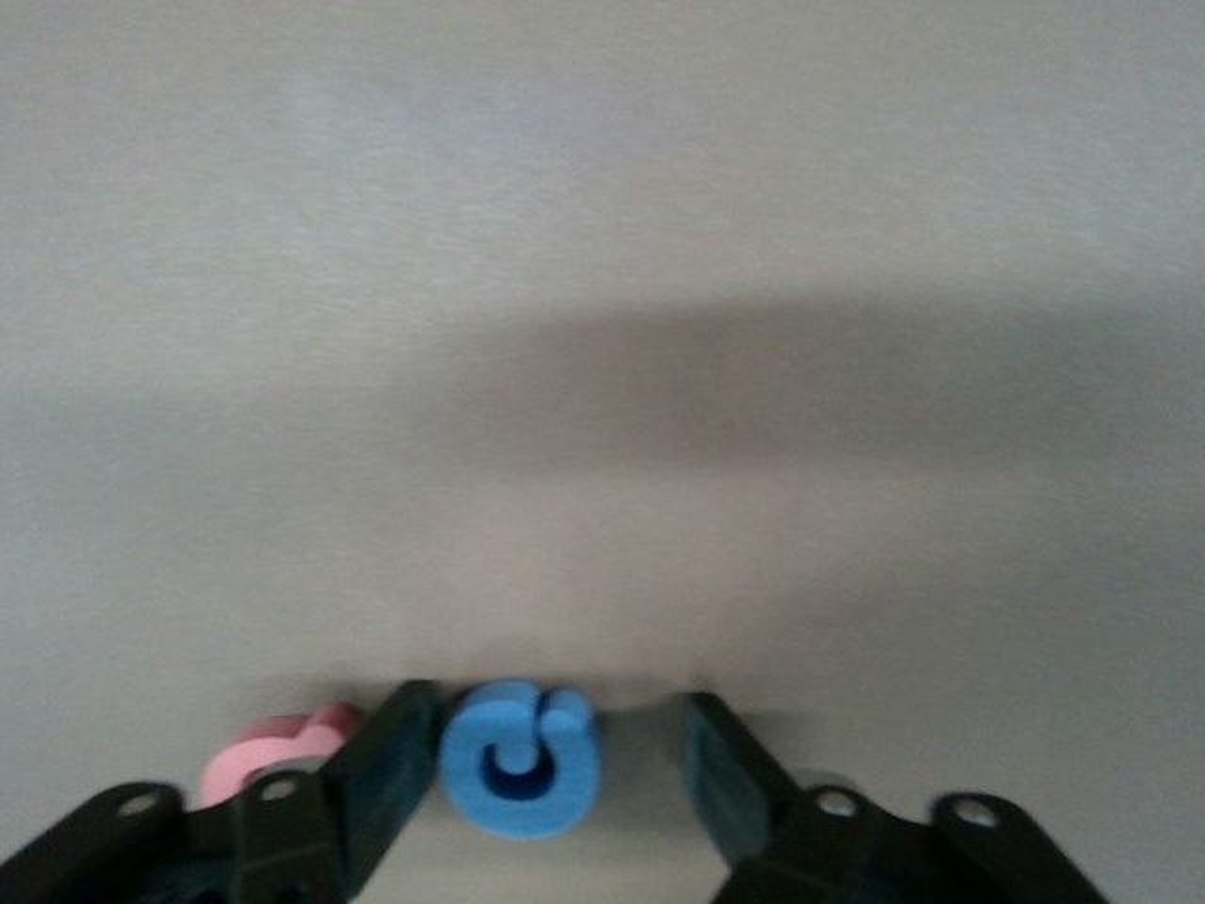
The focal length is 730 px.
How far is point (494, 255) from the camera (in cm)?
12.9
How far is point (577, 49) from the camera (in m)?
0.121
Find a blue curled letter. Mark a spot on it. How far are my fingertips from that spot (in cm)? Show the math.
Where the fingertips would meet: pixel (562, 736), depth ≈ 16.4 cm
Blue curled letter: pixel (518, 756), depth ≈ 14.0 cm
Ahead = object depth − fingertip depth = 14.0 − 16.4 = -2.4 cm
Right of the fingertips ≈ -0.7 cm
Down from the fingertips ≈ -0.5 cm
Distance = √(ahead² + right² + down²) = √((-2.4)² + (-0.7)² + (-0.5)²) = 2.5 cm
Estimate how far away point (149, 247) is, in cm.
13.2
